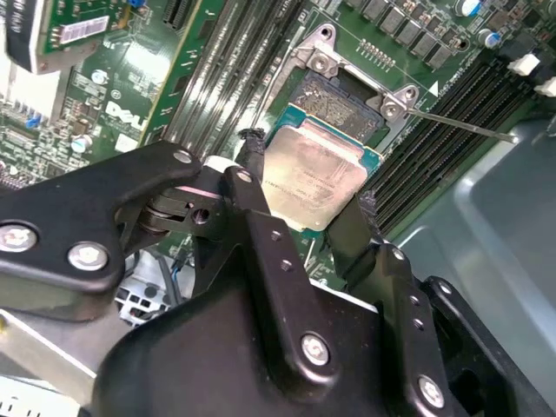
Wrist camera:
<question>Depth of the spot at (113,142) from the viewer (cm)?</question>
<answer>21.1 cm</answer>
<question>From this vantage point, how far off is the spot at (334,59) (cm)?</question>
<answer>17.4 cm</answer>
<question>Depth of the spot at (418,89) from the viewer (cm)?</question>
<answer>18.4 cm</answer>
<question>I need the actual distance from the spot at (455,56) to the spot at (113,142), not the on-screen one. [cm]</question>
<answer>19.9 cm</answer>
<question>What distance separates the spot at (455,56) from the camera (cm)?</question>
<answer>17.4 cm</answer>
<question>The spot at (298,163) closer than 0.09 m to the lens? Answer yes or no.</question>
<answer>no</answer>
